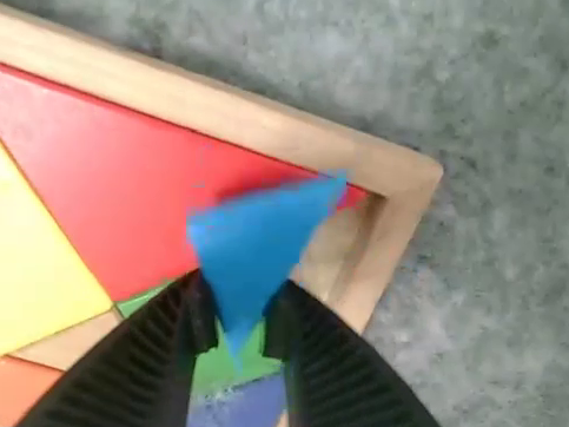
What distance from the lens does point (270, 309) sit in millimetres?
118

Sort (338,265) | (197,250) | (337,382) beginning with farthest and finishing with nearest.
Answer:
1. (338,265)
2. (197,250)
3. (337,382)

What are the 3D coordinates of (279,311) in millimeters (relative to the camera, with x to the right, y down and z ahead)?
(-1, 21, 114)

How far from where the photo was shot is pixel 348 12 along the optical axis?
0.380 feet

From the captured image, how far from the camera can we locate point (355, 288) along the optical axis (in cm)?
13.4

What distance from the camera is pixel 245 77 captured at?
0.397ft

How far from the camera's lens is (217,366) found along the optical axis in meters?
0.14

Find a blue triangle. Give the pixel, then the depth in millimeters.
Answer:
(258, 242), 113 millimeters

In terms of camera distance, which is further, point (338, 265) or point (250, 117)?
point (338, 265)

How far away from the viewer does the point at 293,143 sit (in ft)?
0.38

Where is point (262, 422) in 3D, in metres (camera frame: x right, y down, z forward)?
(-0.006, 0.058, 0.151)

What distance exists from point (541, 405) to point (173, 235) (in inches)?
4.65

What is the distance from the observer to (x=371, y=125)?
12.6 centimetres

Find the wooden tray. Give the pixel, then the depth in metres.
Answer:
(403, 177), 0.121 metres

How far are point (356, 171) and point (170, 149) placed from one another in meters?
0.04

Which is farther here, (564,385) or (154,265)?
(564,385)

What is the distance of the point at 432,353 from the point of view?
0.504 feet

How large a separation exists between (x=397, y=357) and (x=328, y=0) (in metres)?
0.10
